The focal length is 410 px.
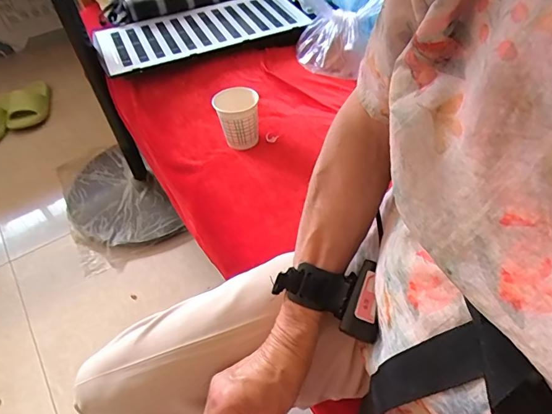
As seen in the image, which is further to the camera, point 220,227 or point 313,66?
point 313,66

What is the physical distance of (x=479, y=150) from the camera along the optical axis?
0.197 m

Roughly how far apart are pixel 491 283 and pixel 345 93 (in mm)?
615

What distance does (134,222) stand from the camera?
42.66 inches

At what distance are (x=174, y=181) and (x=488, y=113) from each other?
577 mm

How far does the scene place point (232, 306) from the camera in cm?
40.6

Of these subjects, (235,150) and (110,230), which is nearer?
(235,150)

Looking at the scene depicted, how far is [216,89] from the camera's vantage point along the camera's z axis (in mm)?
780

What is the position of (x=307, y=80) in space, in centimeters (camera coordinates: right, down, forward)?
(6.1, -24.3, 78.4)

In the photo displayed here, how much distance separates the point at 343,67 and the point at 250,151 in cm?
29.1

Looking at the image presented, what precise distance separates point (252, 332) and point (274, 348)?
0.049 metres

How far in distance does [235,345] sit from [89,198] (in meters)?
0.888

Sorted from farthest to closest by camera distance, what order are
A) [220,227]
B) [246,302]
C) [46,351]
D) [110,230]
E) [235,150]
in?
[110,230], [46,351], [235,150], [220,227], [246,302]

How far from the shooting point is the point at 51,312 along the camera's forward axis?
940 millimetres

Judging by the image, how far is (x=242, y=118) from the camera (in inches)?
24.74

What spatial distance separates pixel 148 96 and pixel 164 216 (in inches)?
15.11

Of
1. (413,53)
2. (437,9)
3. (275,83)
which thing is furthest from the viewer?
(275,83)

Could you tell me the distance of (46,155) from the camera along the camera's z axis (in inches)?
56.49

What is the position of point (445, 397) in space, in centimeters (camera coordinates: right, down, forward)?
(10.8, 12.1, 25.5)

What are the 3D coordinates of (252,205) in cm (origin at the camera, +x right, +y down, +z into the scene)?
(-3.4, -0.2, 60.0)

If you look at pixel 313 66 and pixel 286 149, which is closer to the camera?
pixel 286 149

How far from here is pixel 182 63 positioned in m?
0.835

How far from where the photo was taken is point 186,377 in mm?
383
